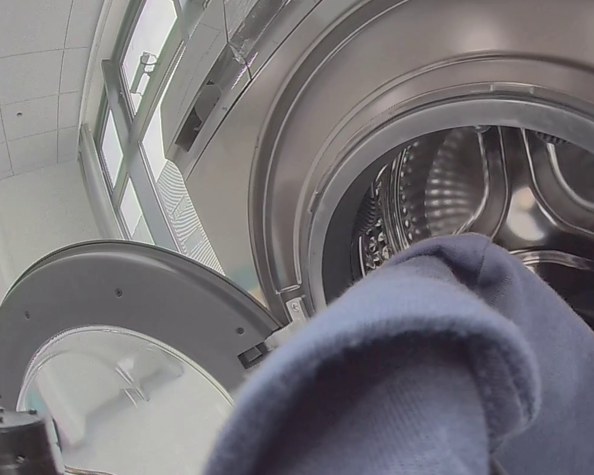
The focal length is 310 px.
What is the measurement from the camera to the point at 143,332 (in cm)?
30.7

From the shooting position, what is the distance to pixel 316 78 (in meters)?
0.212

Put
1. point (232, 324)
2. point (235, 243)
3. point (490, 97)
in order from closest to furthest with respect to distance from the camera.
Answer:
1. point (490, 97)
2. point (232, 324)
3. point (235, 243)

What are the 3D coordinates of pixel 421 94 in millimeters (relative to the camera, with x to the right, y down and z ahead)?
(69, -86, 162)

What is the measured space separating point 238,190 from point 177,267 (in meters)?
0.097

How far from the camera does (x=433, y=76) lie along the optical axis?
15.3cm

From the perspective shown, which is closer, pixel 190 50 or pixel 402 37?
pixel 402 37

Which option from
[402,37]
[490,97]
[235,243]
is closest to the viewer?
[490,97]

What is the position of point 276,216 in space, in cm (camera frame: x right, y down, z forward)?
(-1.9, -1.9, 30.1)

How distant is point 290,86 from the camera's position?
230 mm

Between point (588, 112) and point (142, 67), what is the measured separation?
8.020ft

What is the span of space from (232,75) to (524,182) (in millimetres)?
379

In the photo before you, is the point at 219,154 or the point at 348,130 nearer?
the point at 348,130

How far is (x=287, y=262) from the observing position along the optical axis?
318mm

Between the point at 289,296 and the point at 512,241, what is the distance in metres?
0.327

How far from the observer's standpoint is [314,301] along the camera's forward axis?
29.8 centimetres

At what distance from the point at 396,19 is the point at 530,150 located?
0.992 feet

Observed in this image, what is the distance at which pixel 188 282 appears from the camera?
31.3cm

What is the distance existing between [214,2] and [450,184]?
0.401 meters

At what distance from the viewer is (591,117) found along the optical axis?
0.095 m

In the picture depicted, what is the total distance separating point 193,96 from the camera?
1.065ft

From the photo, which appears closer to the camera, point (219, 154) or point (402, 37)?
point (402, 37)

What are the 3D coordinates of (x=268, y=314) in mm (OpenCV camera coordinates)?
(-31, 79, 327)
